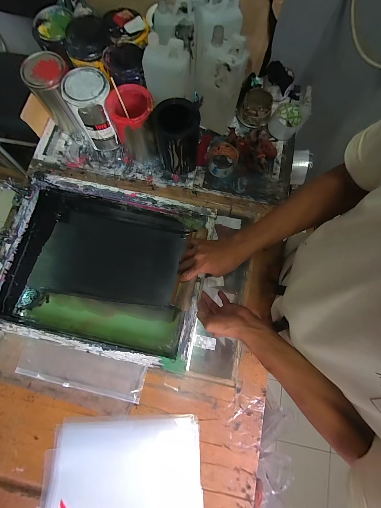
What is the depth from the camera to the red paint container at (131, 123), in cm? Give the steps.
Edges: (128, 83), (133, 160)
Physical span across the view ≈ 20.6 cm
Apparent span = √((133 - 128)² + (160 - 83)²) = 77 px
Focal length ≈ 200 px
Depth = focal length · physical span / apparent span = 200 · 20.6 / 77 = 53.5 cm
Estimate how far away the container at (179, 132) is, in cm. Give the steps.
Edges: (177, 97), (172, 174)
Physical span across the view ≈ 20.3 cm
Apparent span = √((177 - 172)² + (174 - 97)²) = 77 px
Depth = focal length · physical span / apparent span = 200 · 20.3 / 77 = 52.7 cm
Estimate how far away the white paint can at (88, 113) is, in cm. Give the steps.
Edges: (82, 67), (95, 150)
Physical span across the view ≈ 22.4 cm
Apparent span = √((95 - 82)² + (150 - 67)²) = 84 px
Depth = focal length · physical span / apparent span = 200 · 22.4 / 84 = 53.3 cm
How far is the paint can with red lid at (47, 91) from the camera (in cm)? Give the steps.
Edges: (25, 59), (82, 134)
Physical span across the view ≈ 26.0 cm
Apparent span = √((82 - 25)² + (134 - 59)²) = 94 px
Depth = focal length · physical span / apparent span = 200 · 26.0 / 94 = 55.3 cm
